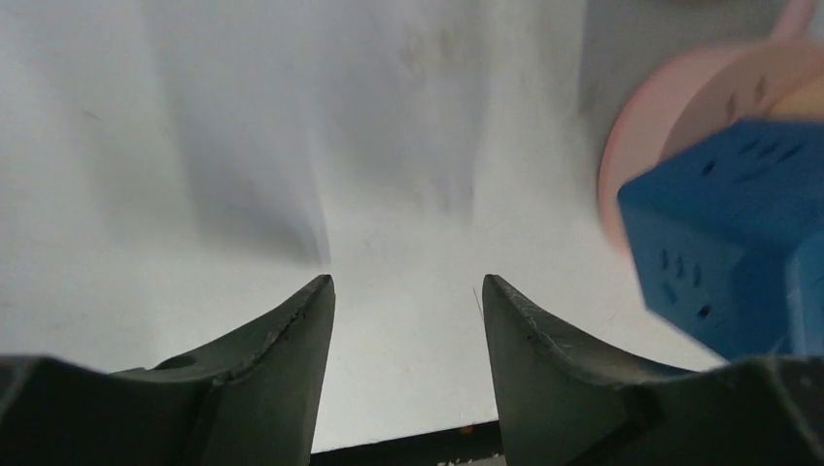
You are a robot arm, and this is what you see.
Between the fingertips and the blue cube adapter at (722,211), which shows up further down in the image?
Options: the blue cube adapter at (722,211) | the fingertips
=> the fingertips
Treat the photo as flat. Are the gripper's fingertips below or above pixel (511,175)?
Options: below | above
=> below
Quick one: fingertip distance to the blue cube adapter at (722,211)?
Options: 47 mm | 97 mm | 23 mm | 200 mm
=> 97 mm
